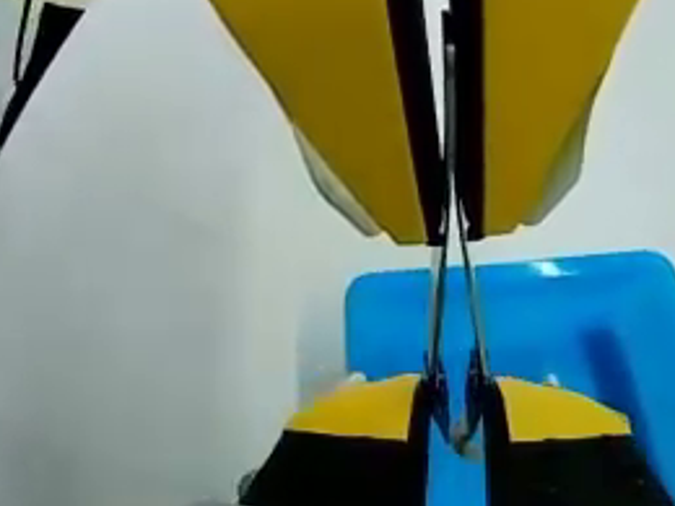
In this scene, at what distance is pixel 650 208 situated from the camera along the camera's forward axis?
0.854 feet

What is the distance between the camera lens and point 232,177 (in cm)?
29.3

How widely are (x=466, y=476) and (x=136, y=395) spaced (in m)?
0.136

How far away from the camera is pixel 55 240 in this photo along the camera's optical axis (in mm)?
273

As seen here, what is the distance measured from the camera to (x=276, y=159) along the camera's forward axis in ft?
0.981

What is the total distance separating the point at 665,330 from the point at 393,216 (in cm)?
16.3

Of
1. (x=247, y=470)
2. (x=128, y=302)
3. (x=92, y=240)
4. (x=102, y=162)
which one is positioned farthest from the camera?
(x=102, y=162)

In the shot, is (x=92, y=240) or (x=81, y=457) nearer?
(x=81, y=457)

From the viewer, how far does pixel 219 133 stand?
1.033 ft

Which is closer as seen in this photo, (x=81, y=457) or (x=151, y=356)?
(x=81, y=457)

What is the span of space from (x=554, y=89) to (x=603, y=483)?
5.8 cm

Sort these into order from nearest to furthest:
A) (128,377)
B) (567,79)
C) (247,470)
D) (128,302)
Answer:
(567,79)
(247,470)
(128,377)
(128,302)

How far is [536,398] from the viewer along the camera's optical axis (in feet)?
0.314

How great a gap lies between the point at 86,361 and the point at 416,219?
21.7cm

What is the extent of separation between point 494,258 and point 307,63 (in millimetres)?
216

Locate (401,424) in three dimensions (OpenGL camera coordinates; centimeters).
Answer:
(1.0, -3.0, -9.2)

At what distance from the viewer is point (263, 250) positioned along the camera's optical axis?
10.39 inches

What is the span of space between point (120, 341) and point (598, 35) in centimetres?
23.7

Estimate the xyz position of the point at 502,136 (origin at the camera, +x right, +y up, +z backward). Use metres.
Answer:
(0.017, 0.012, -0.054)

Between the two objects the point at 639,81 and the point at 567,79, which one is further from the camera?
the point at 639,81

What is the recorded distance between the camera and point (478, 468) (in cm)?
19.2

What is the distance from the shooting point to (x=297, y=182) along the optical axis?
0.945 ft

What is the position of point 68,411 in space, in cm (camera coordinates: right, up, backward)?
(-12.0, -7.4, -21.6)
